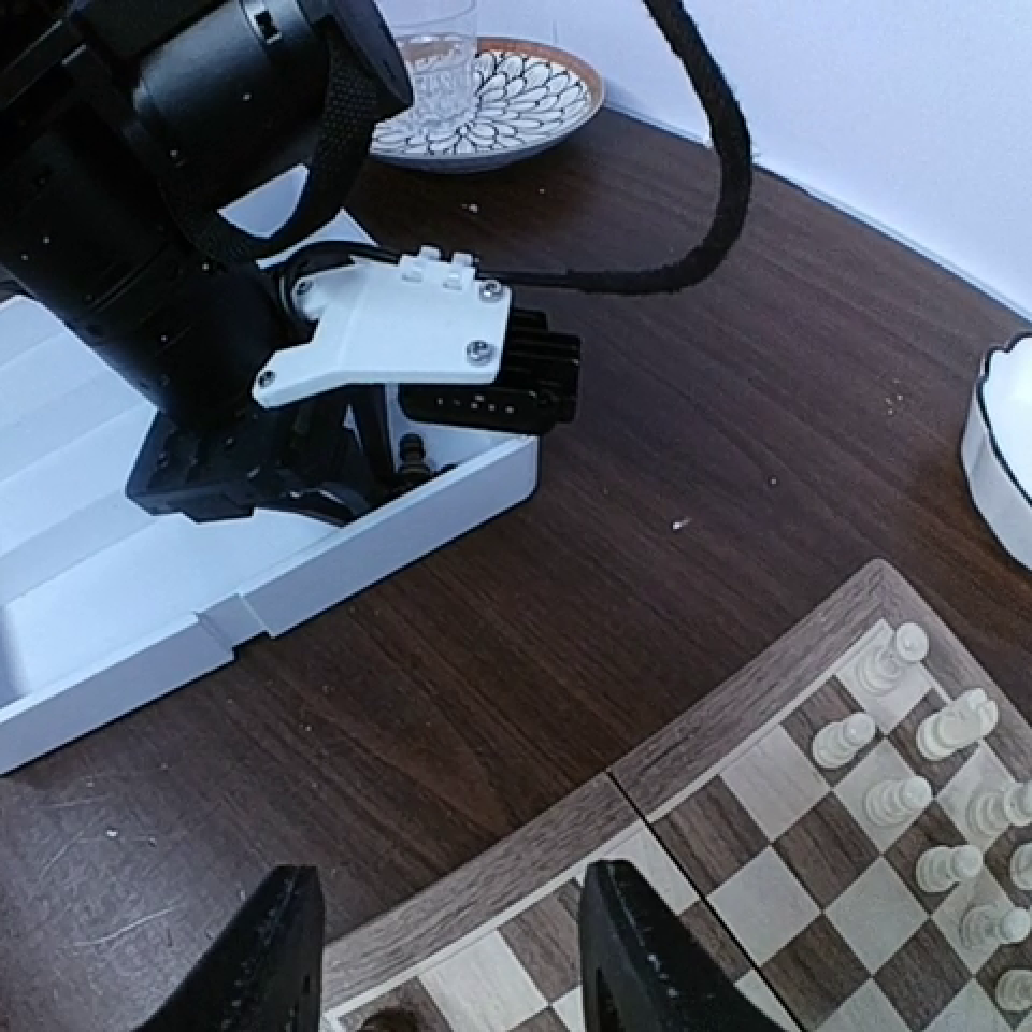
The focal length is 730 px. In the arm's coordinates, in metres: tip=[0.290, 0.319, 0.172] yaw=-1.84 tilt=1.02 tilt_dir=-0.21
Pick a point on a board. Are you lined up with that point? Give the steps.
Board: at (753, 839)
Where the gripper would land if lowered straight down: (497, 928)
Error right in the image ≈ 0.084 m
Error up in the image ≈ 0.021 m
Image right, in the arm's axes = (cos(yaw), sin(yaw)) = (cos(-1.84), sin(-1.84)) = (-0.266, -0.964)
Image up, in the arm's axes = (-sin(yaw), cos(yaw)) = (0.964, -0.266)
Move = error right * image right + error up * image up = 0.084 * (-0.266, -0.964) + 0.021 * (0.964, -0.266) = (-0.002, -0.087) m
New position = tip + move = (0.290, 0.319) + (-0.002, -0.087) = (0.288, 0.232) m
Length of the move = sqrt((-0.002)^2 + (-0.087)^2) = 0.087 m
Lined up (within 0.02 m)? 0.087 >= 0.02, so no
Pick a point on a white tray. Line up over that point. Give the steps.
White tray: at (65, 607)
Where the gripper would land if lowered straight down: (497, 928)
Error right in the image ≈ -0.193 m
Error up in the image ≈ 0.131 m
Image right, in the arm's axes = (cos(yaw), sin(yaw)) = (cos(-1.84), sin(-1.84)) = (-0.266, -0.964)
Image up, in the arm's axes = (-sin(yaw), cos(yaw)) = (0.964, -0.266)
Move = error right * image right + error up * image up = -0.193 * (-0.266, -0.964) + 0.131 * (0.964, -0.266) = (0.178, 0.151) m
New position = tip + move = (0.290, 0.319) + (0.178, 0.151) = (0.468, 0.470) m
Length of the move = sqrt(0.178^2 + 0.151^2) = 0.233 m
Already lined up (within 0.02 m)? 0.233 >= 0.02, so no
